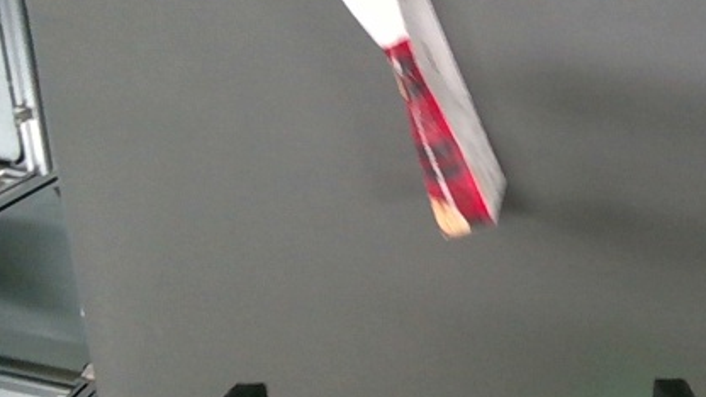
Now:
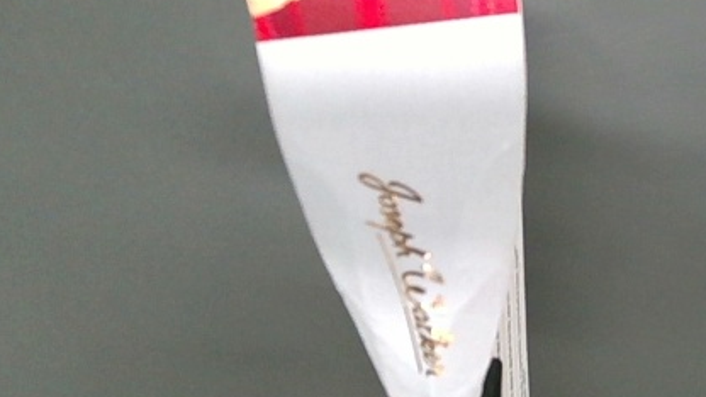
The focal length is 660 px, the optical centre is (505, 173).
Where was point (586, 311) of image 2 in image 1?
[533, 63]
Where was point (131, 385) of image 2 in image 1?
[287, 126]
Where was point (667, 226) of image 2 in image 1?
[575, 4]
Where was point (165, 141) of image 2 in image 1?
out of view
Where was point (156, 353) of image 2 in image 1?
[298, 105]
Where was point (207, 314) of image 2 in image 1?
[322, 80]
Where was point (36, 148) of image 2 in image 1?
out of view
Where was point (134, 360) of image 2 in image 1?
[287, 110]
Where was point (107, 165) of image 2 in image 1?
out of view
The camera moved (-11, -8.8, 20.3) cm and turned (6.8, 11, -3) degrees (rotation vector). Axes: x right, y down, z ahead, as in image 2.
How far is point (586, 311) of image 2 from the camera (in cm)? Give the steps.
In image 1: (533, 63)
Lens distortion: small
Without the rotation = (533, 63) rotated by (-6.8, -11, 3) degrees = (410, 140)
Shift in x = 410 - 586 = -176 px
Pixels from centre = 410 - 505 = -95 px
Depth = (focal length * move right - pixels from centre * move ahead) / shift = (660 * (-11) - (-95) * 20.3) / (-176) = (-7260 - (-1928.5)) / (-176) = -5331.5 / (-176) = 30.3 cm
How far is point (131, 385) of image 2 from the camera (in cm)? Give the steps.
In image 1: (287, 126)
Lens distortion: small
Without the rotation = (287, 126) rotated by (-6.8, -11, 3) degrees = (137, 188)
Shift in y = 188 - 385 = -197 px
Pixels from centre = 188 - 173 = 15 px
Depth = (focal length * move down - pixels from centre * move ahead) / shift = (660 * (-8.8) - 15 * 20.3) / (-197) = (-5808 - 304.5) / (-197) = -6112.5 / (-197) = 31.0 cm
